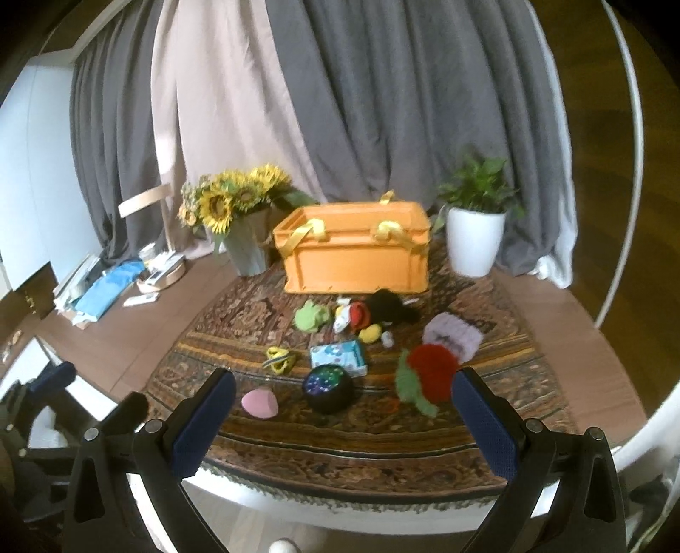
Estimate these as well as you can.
To land on the pink egg-shaped sponge seen at (260, 404), should the mouse plush seen at (374, 317) move up or down on screen?
1: down
2: up
1

Taking the white potted plant seen at (474, 230) as the reference point, is the pink egg-shaped sponge seen at (260, 404) to the right or to the left in the picture?
1: right
2: left
2

Where is the orange bin seen at (355, 255) vertically in the frame compared to the pink egg-shaped sponge seen at (260, 404), up or down?
1: down
2: up
2

Which side of the image would the green plush seen at (311, 317) move toward on its way to the white potted plant seen at (474, 230), the left or the right?
1: right
2: left
1

Imagine the robot picked up the pink egg-shaped sponge seen at (260, 404) and placed it at the orange bin seen at (355, 255). Would it have moved the object closer to the camera or farther from the camera?
1: closer
2: farther
2

